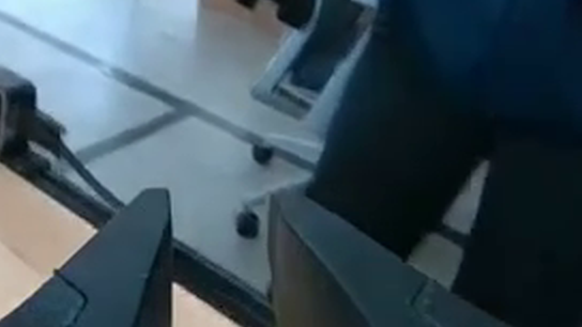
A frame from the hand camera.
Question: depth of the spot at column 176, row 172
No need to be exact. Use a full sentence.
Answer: From the lens, the spot at column 176, row 172 is about 1.9 meters away.

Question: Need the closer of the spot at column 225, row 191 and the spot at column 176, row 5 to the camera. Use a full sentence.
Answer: Looking at the spot at column 225, row 191 and the spot at column 176, row 5, what sits nearer the lens is the spot at column 225, row 191.

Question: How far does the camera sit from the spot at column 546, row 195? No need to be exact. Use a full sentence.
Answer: The image puts the spot at column 546, row 195 at a depth of 0.7 meters.

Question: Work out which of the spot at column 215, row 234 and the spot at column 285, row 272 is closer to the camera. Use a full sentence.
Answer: Between the spot at column 215, row 234 and the spot at column 285, row 272, the one closer to the camera is the spot at column 285, row 272.

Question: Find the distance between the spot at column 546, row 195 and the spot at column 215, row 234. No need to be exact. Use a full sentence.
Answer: Measured in 3D, the distance from the spot at column 546, row 195 to the spot at column 215, row 234 is 1.1 meters.

